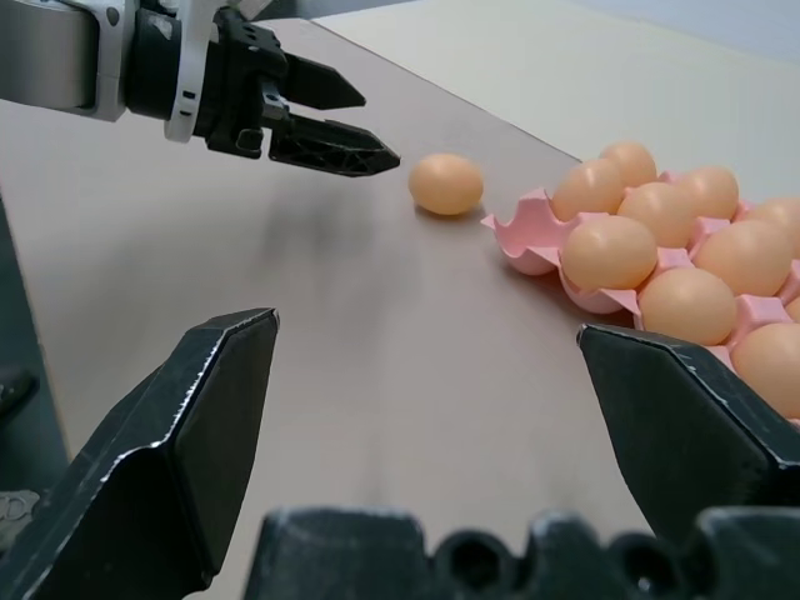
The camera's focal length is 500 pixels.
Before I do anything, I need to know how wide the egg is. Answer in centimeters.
4.9 centimeters.
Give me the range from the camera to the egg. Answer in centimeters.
31.6 centimeters.
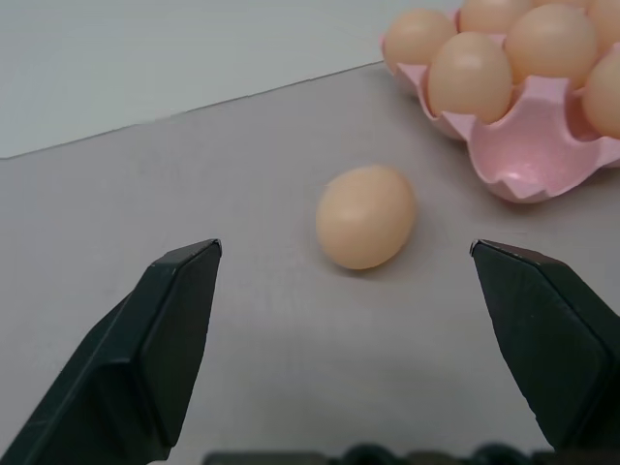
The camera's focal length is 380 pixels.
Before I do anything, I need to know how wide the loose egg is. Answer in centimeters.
4.2 centimeters.
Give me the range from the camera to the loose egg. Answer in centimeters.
14.7 centimeters.
